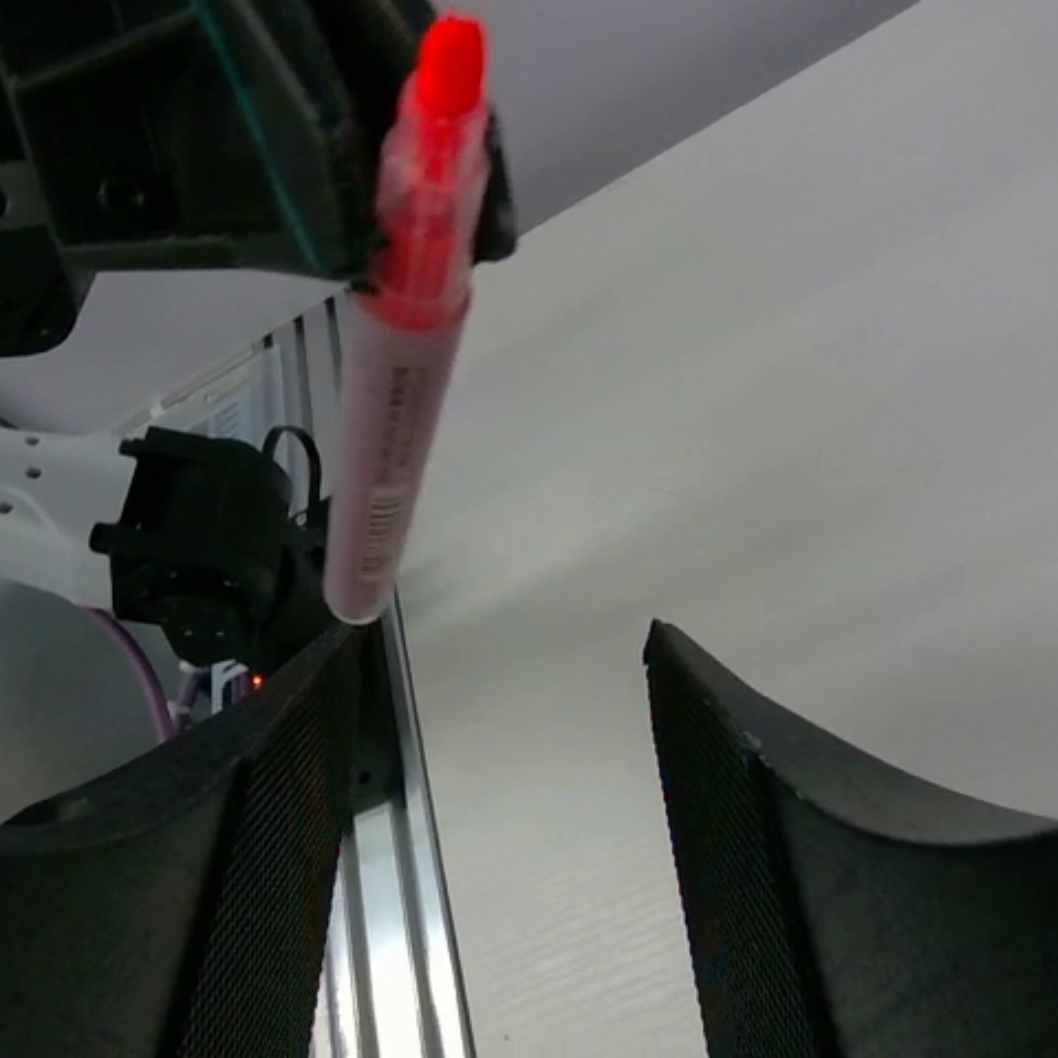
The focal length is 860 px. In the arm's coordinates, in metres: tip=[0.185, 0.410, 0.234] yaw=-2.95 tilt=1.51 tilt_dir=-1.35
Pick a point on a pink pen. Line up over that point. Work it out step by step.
Pink pen: pixel (402, 342)
Where the gripper would land: (766, 917)
Gap right in the image ≈ 0.026 m, after correcting for the viewing angle (in raw pixels, the point is left of the landing spot)
Gap up in the image ≈ -0.013 m, after correcting for the viewing angle (in raw pixels, the point is above the landing spot)
Image right, in the arm's axes = (cos(yaw), sin(yaw)) = (cos(-2.95), sin(-2.95)) = (-0.982, -0.190)
Image up, in the arm's axes = (-sin(yaw), cos(yaw)) = (0.190, -0.982)
Move = gap right * image right + gap up * image up = 0.026 * (-0.982, -0.190) + (-0.013) * (0.190, -0.982) = (-0.028, 0.008) m
New position = tip + move = (0.185, 0.410) + (-0.028, 0.008) = (0.157, 0.418) m
Distance to move = sqrt((-0.028)^2 + 0.008^2) = 0.029 m
Lined up to begin with (within 0.02 m)? 0.029 >= 0.02, so no
